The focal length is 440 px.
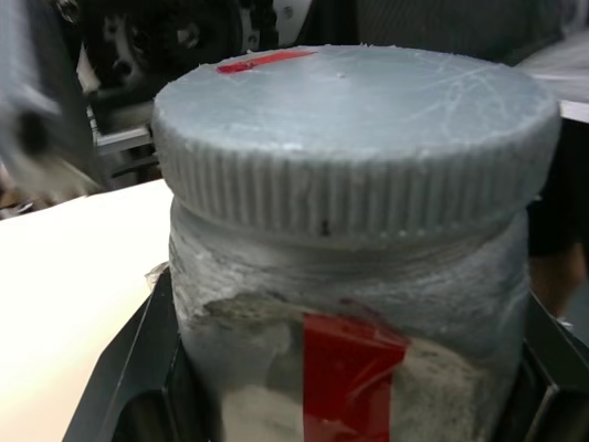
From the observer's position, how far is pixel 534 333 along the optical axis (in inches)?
2.55

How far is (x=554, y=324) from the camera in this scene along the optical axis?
0.07 metres

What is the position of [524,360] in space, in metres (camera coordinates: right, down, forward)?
(0.032, 0.020, 0.062)

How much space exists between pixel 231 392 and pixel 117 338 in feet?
0.06

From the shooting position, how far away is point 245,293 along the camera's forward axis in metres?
0.05

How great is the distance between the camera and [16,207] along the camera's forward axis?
0.90 metres

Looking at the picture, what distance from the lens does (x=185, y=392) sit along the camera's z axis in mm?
62

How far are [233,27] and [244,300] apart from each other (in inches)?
3.27

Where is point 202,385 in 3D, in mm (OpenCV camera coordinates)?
(-14, 24, 63)

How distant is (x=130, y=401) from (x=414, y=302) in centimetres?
3.8

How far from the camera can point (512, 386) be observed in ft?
0.20

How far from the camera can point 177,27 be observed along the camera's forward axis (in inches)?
4.02

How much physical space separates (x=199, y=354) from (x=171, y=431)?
0.01 meters

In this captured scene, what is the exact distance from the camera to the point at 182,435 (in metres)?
0.06
